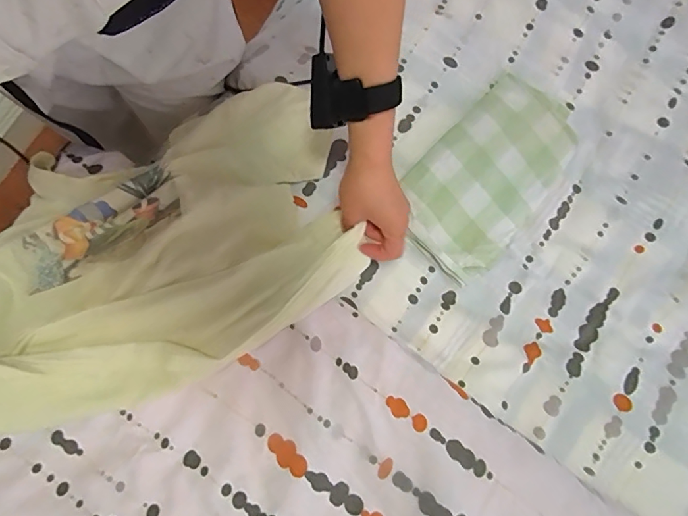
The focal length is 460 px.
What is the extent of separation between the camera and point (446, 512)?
45.2 centimetres

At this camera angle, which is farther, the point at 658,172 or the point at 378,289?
the point at 658,172

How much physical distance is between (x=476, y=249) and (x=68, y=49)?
48.9cm

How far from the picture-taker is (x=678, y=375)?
57.8cm

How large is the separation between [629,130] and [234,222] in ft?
1.70

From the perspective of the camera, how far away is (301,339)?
1.564 ft

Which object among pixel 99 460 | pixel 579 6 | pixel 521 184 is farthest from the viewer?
pixel 579 6

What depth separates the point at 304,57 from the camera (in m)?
0.60

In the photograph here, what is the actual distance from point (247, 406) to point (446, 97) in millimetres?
443

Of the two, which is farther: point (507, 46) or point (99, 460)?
point (507, 46)

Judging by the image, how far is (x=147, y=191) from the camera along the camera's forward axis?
496 mm

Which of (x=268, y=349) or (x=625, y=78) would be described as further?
(x=625, y=78)

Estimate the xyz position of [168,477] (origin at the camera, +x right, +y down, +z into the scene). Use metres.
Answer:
(-0.179, 0.221, 0.469)

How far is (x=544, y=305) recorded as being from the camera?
57.7 centimetres

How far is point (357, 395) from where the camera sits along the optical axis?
0.47 meters

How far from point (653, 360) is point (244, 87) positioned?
23.44 inches

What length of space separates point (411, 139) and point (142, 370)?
414 millimetres

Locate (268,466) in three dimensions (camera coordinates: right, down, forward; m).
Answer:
(-0.078, 0.207, 0.471)

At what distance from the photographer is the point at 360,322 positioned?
507 mm

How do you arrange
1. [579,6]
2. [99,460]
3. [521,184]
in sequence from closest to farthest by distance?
1. [99,460]
2. [521,184]
3. [579,6]

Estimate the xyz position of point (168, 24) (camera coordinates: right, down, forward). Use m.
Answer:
(-0.192, -0.256, 0.469)

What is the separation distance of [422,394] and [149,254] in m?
0.32

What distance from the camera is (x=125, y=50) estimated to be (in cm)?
46.1
